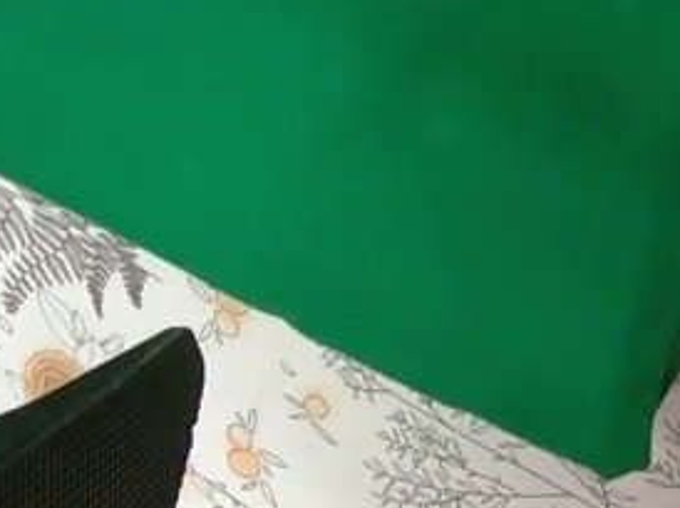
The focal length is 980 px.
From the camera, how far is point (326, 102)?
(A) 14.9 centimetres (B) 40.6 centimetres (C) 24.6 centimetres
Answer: (C) 24.6 centimetres
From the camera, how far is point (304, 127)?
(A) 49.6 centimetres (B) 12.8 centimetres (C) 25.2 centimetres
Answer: (C) 25.2 centimetres
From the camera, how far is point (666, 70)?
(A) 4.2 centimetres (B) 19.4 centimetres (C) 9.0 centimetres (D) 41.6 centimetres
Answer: (B) 19.4 centimetres
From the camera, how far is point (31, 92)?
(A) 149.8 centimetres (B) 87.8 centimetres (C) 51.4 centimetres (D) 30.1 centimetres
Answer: (D) 30.1 centimetres
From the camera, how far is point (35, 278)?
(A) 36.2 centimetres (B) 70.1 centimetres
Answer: (A) 36.2 centimetres
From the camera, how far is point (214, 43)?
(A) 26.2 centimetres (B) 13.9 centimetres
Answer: (A) 26.2 centimetres
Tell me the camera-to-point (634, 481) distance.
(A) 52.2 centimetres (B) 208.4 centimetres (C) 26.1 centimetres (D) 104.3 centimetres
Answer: (C) 26.1 centimetres
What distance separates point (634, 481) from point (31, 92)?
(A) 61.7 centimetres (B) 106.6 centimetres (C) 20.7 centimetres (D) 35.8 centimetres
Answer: (C) 20.7 centimetres
